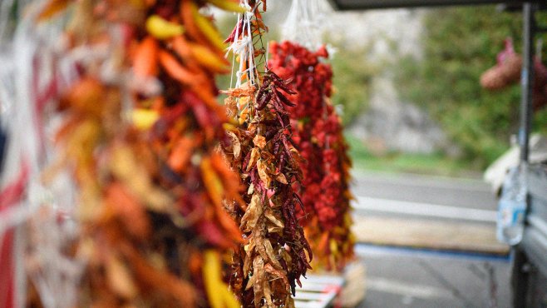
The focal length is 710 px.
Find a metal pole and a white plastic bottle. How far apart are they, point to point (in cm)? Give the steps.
Metal pole: pixel (527, 81), depth: about 256.9 cm
White plastic bottle: pixel (512, 206), depth: about 231.3 cm
Offset across the image: about 45.5 cm
Depth offset = 256.9 - 231.3 = 25.6 cm
Straight-line distance = sqrt(offset across the image^2 + depth offset^2) = sqrt(45.5^2 + 25.6^2) = 52.2 cm
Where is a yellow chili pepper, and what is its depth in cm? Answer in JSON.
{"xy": [163, 27], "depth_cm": 119.3}
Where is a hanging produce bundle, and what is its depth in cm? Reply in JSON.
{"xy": [318, 152], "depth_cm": 212.4}
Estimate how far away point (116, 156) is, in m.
1.14
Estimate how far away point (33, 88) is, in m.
1.15
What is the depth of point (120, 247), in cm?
114.2
